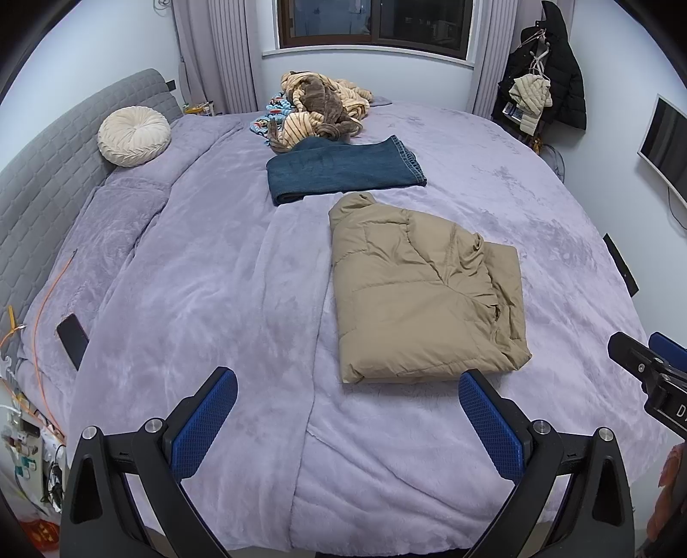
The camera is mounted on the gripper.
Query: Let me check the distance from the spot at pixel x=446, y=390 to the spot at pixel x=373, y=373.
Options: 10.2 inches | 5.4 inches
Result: 5.4 inches
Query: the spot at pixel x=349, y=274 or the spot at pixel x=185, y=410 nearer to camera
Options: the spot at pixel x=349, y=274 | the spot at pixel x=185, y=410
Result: the spot at pixel x=185, y=410
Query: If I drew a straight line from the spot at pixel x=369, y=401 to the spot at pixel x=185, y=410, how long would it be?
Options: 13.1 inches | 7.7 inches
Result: 13.1 inches
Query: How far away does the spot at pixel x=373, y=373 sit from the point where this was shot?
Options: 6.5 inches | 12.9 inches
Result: 12.9 inches
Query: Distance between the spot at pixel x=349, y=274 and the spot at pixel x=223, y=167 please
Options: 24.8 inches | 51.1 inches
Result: 24.8 inches
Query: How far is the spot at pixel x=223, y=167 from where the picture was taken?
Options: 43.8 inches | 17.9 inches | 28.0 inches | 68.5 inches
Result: 28.0 inches
